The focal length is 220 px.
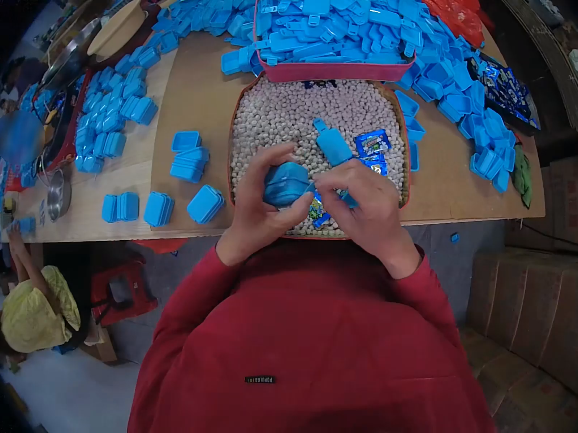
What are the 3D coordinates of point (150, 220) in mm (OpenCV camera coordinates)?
(-255, 6, 352)

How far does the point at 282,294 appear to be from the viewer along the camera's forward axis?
246mm

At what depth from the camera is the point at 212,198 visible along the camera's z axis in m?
0.341

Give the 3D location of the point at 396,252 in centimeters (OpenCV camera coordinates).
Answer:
(11.9, 4.0, 22.4)

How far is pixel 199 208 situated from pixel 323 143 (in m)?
0.224

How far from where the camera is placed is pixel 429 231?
1.077 meters

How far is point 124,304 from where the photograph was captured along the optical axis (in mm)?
1311

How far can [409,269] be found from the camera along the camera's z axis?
0.236 m

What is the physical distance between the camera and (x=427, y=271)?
255mm

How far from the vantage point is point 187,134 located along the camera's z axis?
37.8 cm

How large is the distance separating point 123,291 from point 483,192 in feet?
6.810

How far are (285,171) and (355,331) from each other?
185 millimetres

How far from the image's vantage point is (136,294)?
1231 mm

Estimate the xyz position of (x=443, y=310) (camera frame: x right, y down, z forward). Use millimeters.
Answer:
(226, 139, 249)

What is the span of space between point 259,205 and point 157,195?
0.802 feet

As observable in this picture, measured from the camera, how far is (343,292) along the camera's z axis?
250 millimetres
